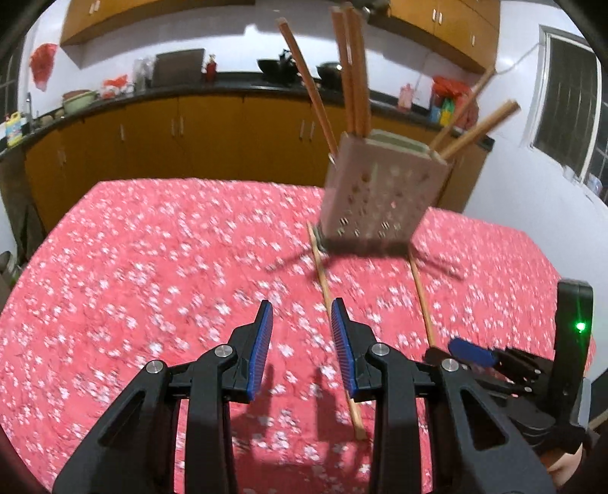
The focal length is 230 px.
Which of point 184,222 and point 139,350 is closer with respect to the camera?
point 139,350

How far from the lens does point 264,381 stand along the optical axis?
6.14 inches

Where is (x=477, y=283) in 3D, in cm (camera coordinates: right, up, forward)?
(26.5, -5.6, 28.4)

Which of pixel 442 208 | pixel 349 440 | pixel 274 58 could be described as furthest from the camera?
pixel 442 208

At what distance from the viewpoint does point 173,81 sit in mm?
1213

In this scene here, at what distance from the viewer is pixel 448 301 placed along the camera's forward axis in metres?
0.249

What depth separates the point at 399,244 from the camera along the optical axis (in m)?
0.294

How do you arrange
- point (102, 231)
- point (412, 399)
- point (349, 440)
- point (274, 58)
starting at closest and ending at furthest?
point (412, 399)
point (349, 440)
point (102, 231)
point (274, 58)

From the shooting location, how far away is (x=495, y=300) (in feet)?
0.855

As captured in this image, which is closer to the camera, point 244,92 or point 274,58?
point 244,92

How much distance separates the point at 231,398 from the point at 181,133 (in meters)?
1.419

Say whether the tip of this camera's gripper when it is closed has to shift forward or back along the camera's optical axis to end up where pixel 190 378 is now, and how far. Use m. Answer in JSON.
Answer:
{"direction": "back", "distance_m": 0.065}

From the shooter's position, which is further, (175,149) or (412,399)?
(175,149)

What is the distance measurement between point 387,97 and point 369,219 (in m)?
1.899

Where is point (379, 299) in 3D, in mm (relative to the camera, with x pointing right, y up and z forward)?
(81, -56, 238)

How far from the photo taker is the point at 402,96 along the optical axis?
1.511 meters

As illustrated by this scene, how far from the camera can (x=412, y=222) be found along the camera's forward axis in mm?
272

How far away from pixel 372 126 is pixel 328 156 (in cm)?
33.8

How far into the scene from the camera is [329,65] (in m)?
1.173

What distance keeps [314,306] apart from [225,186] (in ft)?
0.839

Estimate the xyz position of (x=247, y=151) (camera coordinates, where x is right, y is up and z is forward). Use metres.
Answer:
(-0.327, 0.552, 1.260)

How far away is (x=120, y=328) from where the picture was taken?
0.155 metres

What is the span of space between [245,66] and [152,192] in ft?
5.228

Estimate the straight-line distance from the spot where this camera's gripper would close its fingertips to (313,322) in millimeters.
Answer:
83

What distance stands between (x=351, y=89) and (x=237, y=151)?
1.249 metres

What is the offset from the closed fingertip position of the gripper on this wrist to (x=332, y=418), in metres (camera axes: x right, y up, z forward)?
(0.022, -0.092, 0.008)

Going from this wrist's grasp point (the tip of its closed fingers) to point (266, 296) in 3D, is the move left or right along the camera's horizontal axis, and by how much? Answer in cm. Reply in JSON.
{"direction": "left", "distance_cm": 3.5}
